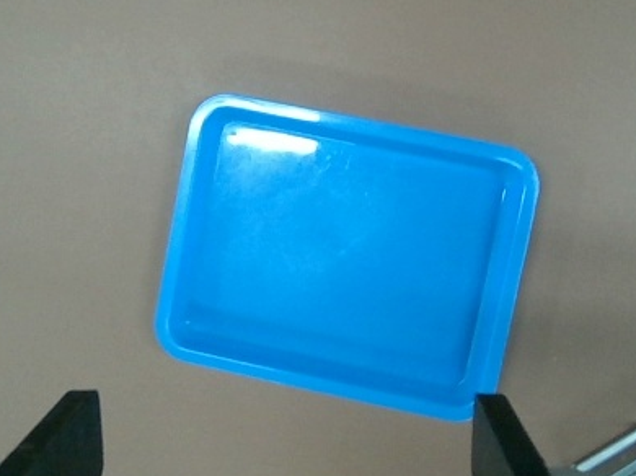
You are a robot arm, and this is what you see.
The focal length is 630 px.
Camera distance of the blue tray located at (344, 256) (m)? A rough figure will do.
around 0.63 m

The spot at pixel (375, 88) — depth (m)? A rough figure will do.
around 0.61 m

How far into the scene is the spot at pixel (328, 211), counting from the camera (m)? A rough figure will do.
around 0.63 m

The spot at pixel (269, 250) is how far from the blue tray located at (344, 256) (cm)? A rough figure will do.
around 8 cm

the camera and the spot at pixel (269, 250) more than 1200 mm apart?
nope

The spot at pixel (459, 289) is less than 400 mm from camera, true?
nope

